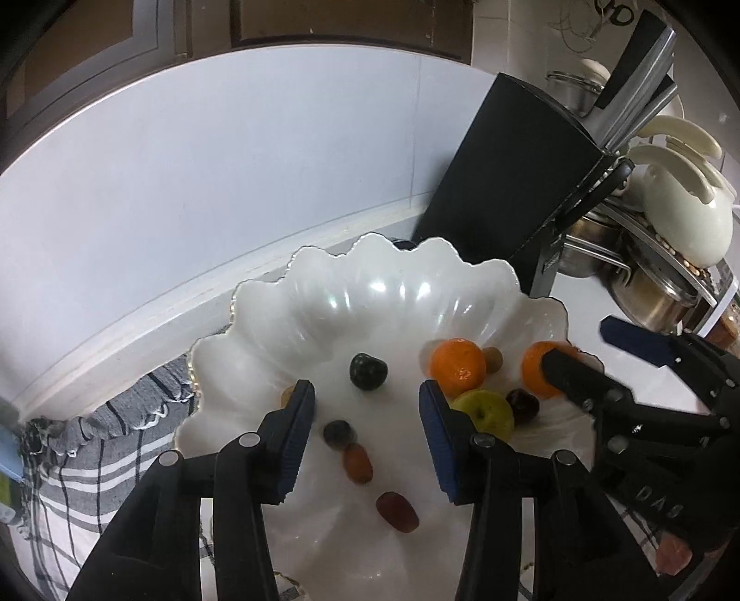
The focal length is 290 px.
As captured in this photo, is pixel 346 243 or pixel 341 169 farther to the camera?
pixel 346 243

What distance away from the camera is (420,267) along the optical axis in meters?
0.253

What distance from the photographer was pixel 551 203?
174 mm

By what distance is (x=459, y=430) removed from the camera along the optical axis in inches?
3.21

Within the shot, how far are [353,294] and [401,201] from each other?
0.520ft

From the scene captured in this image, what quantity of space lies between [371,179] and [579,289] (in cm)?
31.9

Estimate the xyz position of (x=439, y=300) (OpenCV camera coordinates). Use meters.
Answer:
(0.066, -0.012, 0.252)

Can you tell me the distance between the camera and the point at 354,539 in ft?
0.442

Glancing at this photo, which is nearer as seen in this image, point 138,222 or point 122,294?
point 138,222

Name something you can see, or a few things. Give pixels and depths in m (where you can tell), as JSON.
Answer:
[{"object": "cream kettle", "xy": [685, 208]}, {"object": "grey checked cloth", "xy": [116, 430]}, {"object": "dark grape", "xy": [523, 405], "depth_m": 0.175}, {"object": "dark berry", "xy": [339, 433], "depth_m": 0.185}, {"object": "green fruit", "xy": [486, 412], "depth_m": 0.157}]

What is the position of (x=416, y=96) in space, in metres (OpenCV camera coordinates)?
(0.054, -0.238, 0.240)

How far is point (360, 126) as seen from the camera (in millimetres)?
235

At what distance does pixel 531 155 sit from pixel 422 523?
0.902ft

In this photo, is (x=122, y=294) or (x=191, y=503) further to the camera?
(x=122, y=294)

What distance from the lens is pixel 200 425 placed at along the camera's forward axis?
5.52 inches

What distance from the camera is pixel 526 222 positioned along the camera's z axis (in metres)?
0.203

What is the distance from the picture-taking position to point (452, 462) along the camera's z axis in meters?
0.071

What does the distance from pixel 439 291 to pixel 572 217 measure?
14.3 centimetres
